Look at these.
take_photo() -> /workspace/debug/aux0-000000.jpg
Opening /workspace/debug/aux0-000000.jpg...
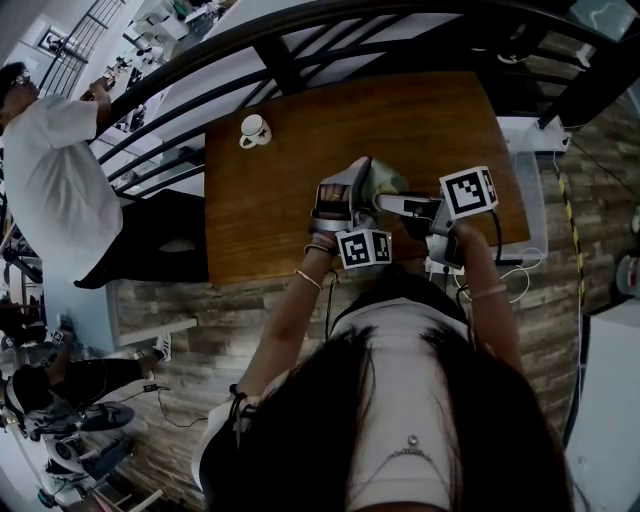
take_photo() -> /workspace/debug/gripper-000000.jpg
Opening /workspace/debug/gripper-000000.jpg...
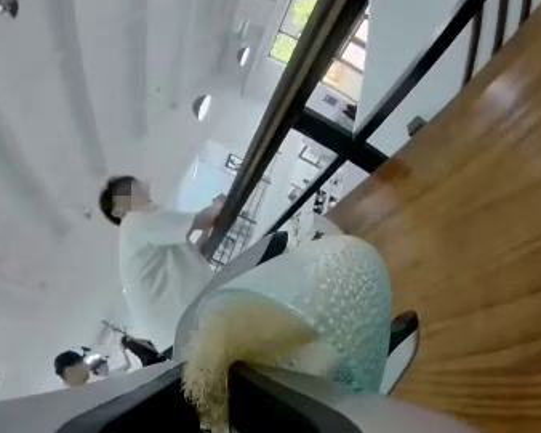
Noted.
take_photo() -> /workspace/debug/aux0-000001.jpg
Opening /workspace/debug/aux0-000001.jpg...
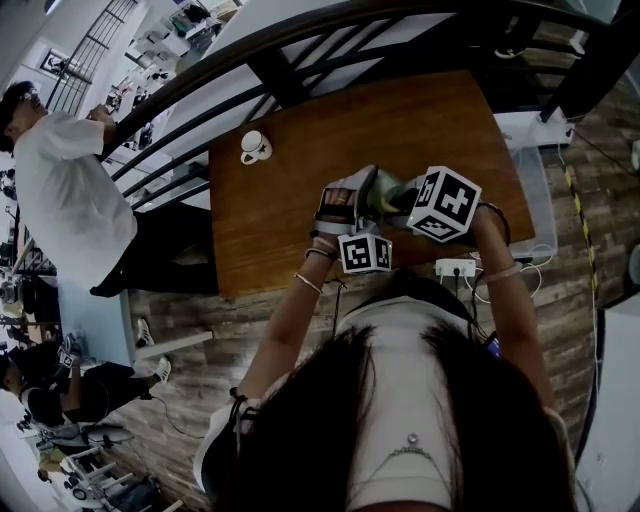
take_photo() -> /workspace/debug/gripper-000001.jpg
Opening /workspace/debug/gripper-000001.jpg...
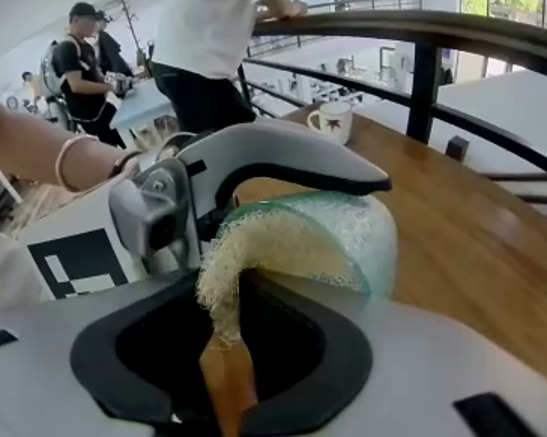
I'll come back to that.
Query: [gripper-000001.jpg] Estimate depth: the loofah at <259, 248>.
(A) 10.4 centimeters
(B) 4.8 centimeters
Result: A
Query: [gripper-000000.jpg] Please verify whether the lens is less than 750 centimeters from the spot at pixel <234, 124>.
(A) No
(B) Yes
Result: B
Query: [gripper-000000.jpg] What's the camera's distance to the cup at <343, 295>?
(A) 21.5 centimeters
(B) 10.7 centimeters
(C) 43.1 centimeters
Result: B
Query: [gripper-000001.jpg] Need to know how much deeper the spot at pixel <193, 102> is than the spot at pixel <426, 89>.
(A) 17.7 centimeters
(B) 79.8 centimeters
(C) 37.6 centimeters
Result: C
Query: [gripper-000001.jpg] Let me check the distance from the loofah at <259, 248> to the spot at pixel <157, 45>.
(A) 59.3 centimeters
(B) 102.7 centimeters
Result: B
